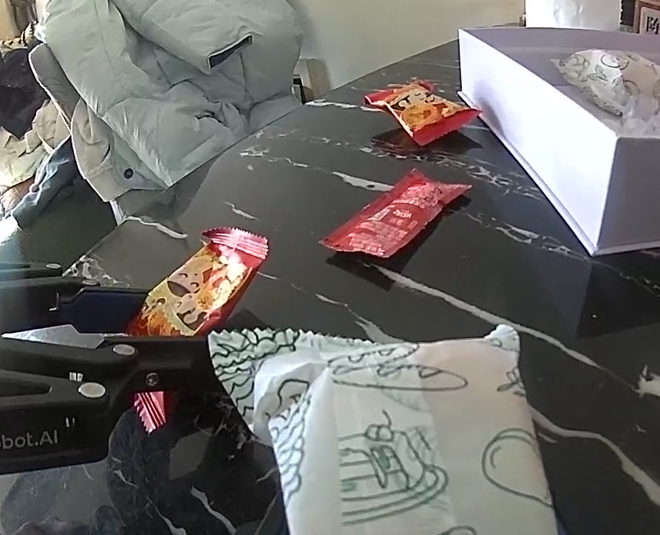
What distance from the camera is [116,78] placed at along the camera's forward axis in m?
0.65

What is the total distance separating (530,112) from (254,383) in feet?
0.65

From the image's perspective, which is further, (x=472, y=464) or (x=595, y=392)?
(x=595, y=392)

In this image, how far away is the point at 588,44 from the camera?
310 millimetres

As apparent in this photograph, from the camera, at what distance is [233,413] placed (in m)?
0.16

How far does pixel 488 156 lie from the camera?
261 mm

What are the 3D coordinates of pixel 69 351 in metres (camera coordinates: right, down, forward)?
(-0.075, 0.019, 0.113)

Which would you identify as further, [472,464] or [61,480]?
[61,480]

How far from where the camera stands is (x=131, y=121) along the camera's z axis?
671mm

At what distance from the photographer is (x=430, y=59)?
1.507ft

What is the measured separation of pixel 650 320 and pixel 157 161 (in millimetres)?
712

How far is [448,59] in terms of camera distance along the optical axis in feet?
1.47

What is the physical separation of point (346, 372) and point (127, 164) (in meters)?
0.78

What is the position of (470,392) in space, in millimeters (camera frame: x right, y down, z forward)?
(30, 27, 92)

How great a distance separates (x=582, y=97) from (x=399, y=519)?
1.171 feet

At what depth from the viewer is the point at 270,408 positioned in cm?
10.4

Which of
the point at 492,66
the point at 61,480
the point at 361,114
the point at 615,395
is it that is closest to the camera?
the point at 615,395
